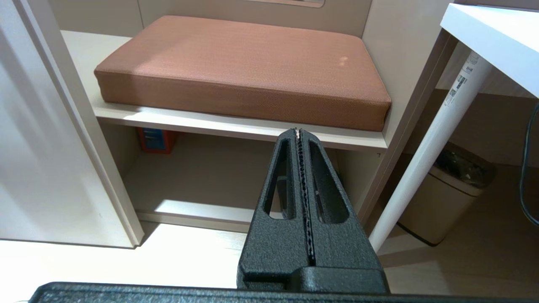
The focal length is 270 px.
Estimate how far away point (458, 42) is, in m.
0.460
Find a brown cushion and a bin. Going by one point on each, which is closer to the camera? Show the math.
Brown cushion: at (244, 67), depth ≈ 65.5 cm
Bin: at (446, 194), depth ≈ 78.6 cm
Compare the depths: 65.5 < 78.6
Answer: brown cushion
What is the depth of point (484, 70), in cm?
40.9
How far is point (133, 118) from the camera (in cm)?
63.3
